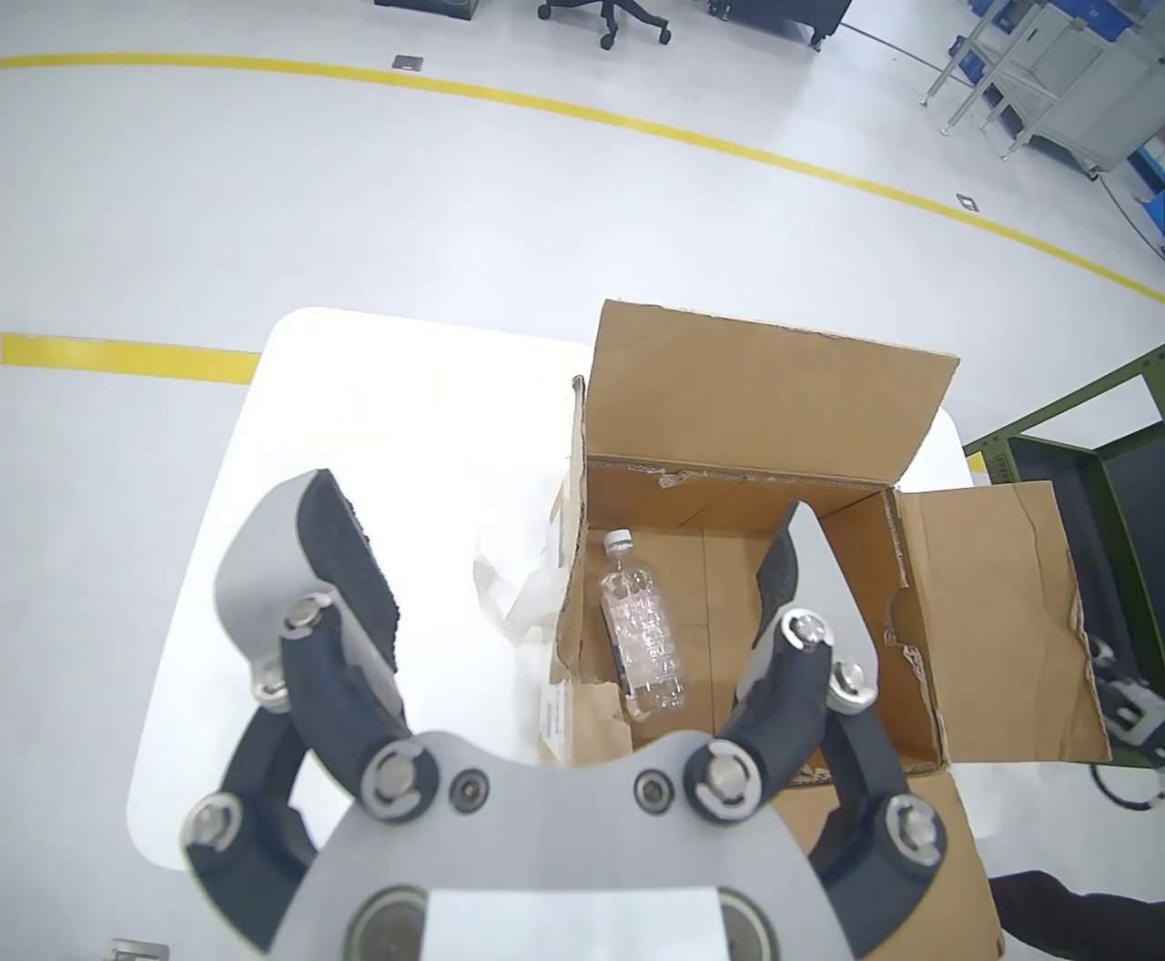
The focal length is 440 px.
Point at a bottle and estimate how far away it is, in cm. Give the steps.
Position in the image: (642, 627)
Edges: (614, 531), (661, 711)
Size in pixels = sqrt((661 - 614)^2 + (711 - 531)^2) = 186 px
Real size: about 17.5 cm
Depth = focal length * real size / size in pixels = 440 * 17.5 / 186 = 41.4 cm
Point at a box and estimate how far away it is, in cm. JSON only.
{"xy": [755, 427], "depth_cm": 35.3}
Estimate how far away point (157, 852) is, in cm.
32.6
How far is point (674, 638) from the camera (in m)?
0.470
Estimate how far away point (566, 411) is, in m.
0.548
